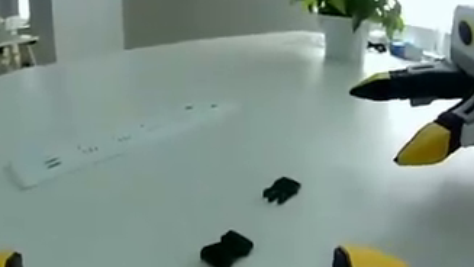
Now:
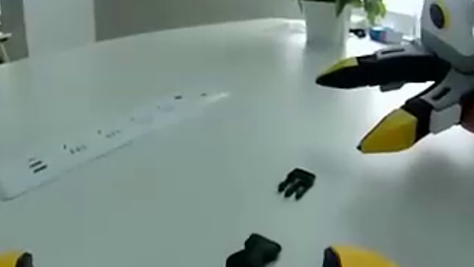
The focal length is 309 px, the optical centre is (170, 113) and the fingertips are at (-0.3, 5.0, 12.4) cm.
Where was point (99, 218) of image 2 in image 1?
[102, 209]
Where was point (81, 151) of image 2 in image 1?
[94, 152]
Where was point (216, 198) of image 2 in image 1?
[209, 199]
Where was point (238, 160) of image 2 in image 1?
[237, 167]
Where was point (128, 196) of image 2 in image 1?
[131, 192]
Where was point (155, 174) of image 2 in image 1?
[159, 175]
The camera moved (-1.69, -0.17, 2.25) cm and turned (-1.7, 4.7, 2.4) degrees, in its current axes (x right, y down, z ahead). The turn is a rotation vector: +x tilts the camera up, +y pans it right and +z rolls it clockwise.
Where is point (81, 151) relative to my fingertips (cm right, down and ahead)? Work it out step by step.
In image 1: (94, 152)
Lens distortion: too large to triangulate
Estimated depth ≈ 27.9 cm
Right of the camera ≈ -8.3 cm
Down from the camera ≈ 3.6 cm
From the fingertips = (right, down, depth) - fingertips = (-8.3, 3.6, 27.9) - (-0.3, 5.0, 12.4) = (-8.0, -1.4, 15.5) cm
Between the fingers? no
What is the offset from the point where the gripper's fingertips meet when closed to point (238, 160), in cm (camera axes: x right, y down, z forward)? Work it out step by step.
In image 1: (237, 167)
Lens distortion: small
With the camera's turn undone = (237, 167) rotated by (1.7, -4.7, -2.4) degrees = (213, 155)
Shift in x = 213 - 238 = -25 px
Pixels from centre = 213 - 170 = 43 px
Depth = (focal length × move right - pixels from centre × move ahead) / shift = (309 × (-1.69) - 43 × 2.25) / (-25) = (-522.21 - 96.75) / (-25) = -618.96 / (-25) = 24.8 cm
Right of the camera ≈ 5.6 cm
Down from the camera ≈ 3.9 cm
From the fingertips = (right, down, depth) - fingertips = (5.6, 3.9, 24.8) - (-0.3, 5.0, 12.4) = (5.9, -1.1, 12.4) cm
Between the fingers? no
